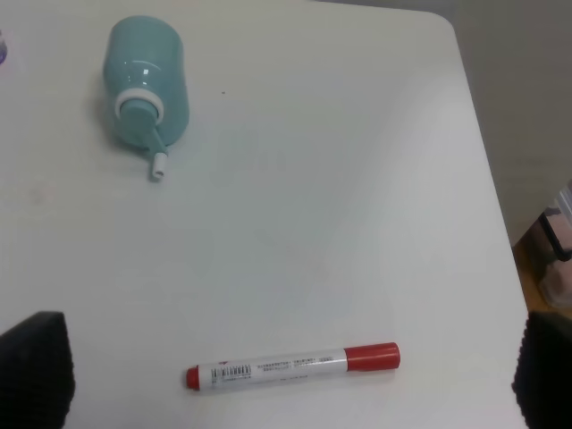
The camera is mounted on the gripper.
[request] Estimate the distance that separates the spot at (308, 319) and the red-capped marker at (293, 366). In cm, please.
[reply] ~4.4 centimetres
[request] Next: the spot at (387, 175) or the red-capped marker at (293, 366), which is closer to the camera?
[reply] That's the red-capped marker at (293, 366).
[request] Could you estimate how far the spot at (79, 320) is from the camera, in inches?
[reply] It's 14.8 inches away.
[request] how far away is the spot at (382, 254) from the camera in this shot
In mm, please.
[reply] It's about 429 millimetres away.
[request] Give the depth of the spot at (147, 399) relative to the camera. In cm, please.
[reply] It's roughly 35.0 centimetres from the lens.
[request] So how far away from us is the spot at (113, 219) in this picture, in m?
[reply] Somewhere near 0.429 metres.
